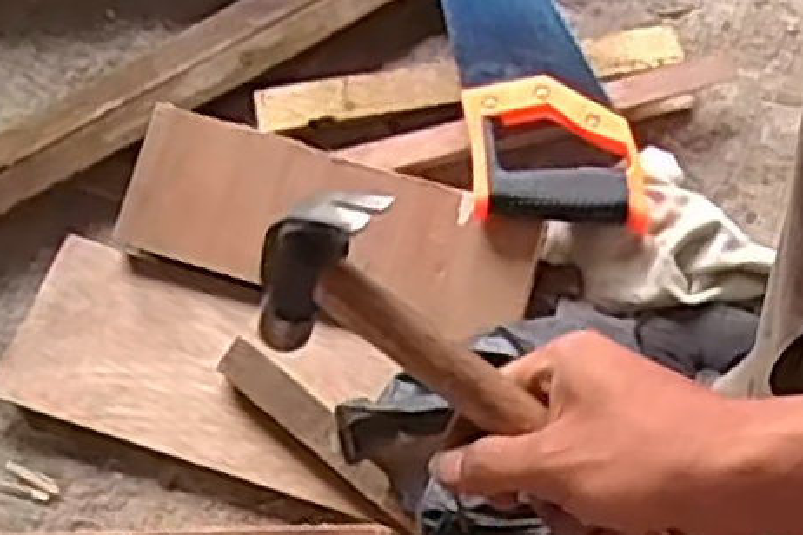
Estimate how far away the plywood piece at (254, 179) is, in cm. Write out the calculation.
Endpoints: (133, 173), (533, 285)
Physical span ≈ 29.7 cm
Apparent span = √((533 − 133)² + (285 − 173)²) = 415 px
Focal length ≈ 1170 px
Depth = focal length × physical span ÷ apparent span = 1170 × 29.7 ÷ 415 = 83.7 cm
